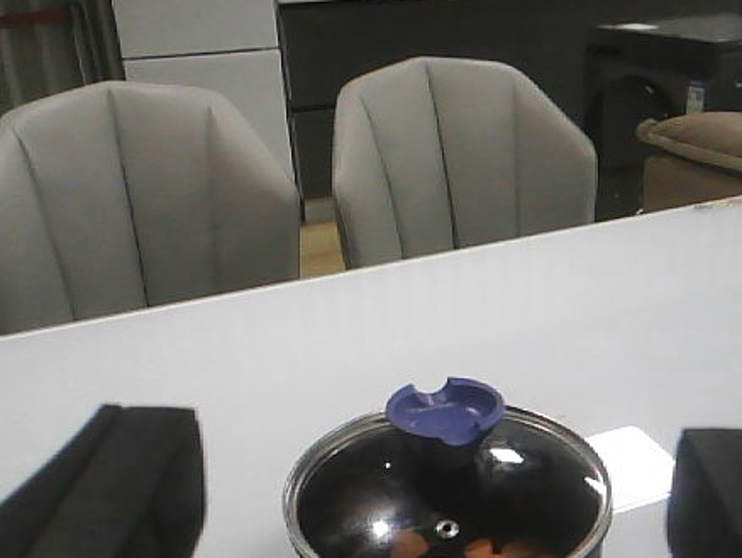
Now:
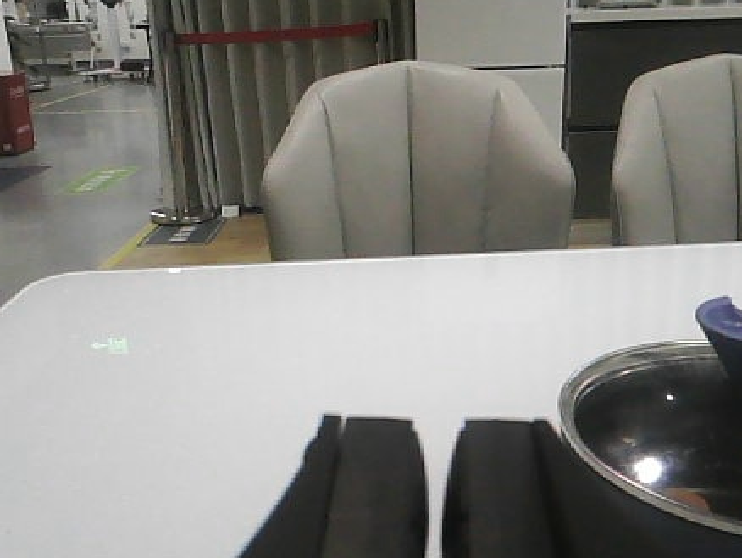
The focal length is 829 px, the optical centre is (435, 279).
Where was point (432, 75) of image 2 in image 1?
[137, 97]
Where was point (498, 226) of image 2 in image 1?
[230, 244]
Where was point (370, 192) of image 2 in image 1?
[87, 226]
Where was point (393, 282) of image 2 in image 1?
[124, 344]
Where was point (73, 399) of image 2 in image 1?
out of view
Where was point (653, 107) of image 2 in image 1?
[362, 116]
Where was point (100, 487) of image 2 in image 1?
out of view
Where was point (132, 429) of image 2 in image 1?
out of view
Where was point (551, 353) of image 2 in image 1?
[287, 403]
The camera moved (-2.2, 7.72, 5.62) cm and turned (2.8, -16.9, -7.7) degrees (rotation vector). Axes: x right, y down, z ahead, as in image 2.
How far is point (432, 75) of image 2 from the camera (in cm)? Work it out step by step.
Match in image 1: (137, 97)
Lens distortion: small
Corrected for the turn = (137, 97) rotated by (-2.8, 16.9, 7.7) degrees = (417, 128)
Shift in y = 128 - 75 = 53 px
Pixels from centre = 128 - 279 = -151 px
Depth = (focal length * move down - pixels from centre * move ahead) / shift = (829 * 7.72 - (-151) * 5.62) / 53 = (6399.88 - (-848.62)) / 53 = 7248.5 / 53 = 136.8 cm
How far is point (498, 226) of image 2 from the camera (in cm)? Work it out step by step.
Match in image 1: (230, 244)
Lens distortion: small
Corrected for the turn = (230, 244) rotated by (-2.8, 16.9, 7.7) degrees = (482, 275)
Shift in y = 275 - 226 = 49 px
Pixels from centre = 275 - 279 = -4 px
Depth = (focal length * move down - pixels from centre * move ahead) / shift = (829 * 7.72 - (-4) * 5.62) / 49 = (6399.88 - (-22.48)) / 49 = 6422.36 / 49 = 131.1 cm
